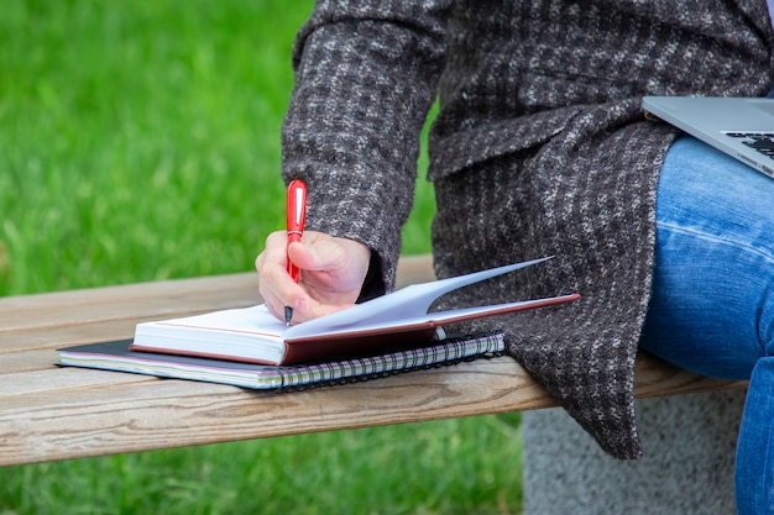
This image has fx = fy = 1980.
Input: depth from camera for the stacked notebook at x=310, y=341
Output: 150 cm
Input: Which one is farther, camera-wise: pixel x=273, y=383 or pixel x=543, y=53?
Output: Pixel x=543, y=53
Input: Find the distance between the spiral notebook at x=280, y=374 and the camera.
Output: 152 cm
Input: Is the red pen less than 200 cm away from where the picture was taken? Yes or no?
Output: Yes
